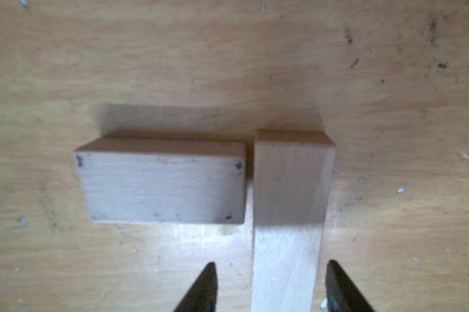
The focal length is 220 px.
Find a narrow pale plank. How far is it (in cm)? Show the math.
Pixel: (145, 180)
Opposite edges: (80, 179), (244, 182)
Size in pixels = sqrt((244 - 80)^2 + (182 - 179)^2) = 164 px
Real size: about 6.0 cm
Distance = focal length * real size / size in pixels = 220 * 6.0 / 164 = 8.0 cm
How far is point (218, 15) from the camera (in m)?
0.077
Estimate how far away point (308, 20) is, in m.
0.078
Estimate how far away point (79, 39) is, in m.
0.078
